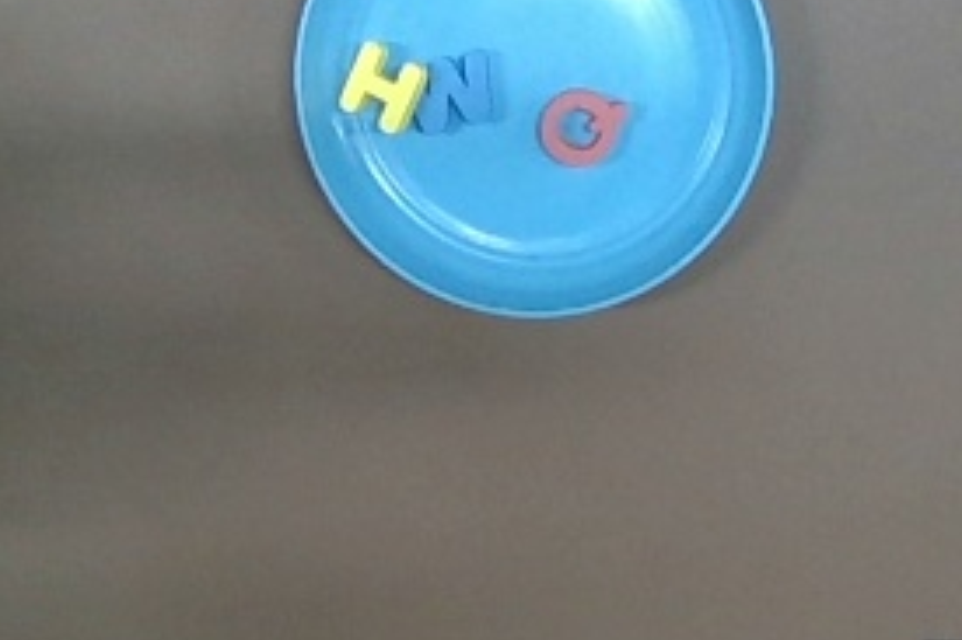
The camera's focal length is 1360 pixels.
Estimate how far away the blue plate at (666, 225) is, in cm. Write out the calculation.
Real size ≈ 19.9 cm
Edge pixels: (295, 78), (774, 78)
Size in pixels = 774 - 295 = 479 px
Distance from the camera = focal length × real size / size in pixels = 1360 × 19.9 / 479 = 56.5 cm
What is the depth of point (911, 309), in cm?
59.4
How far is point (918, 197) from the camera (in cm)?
58.5
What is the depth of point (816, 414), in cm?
60.4
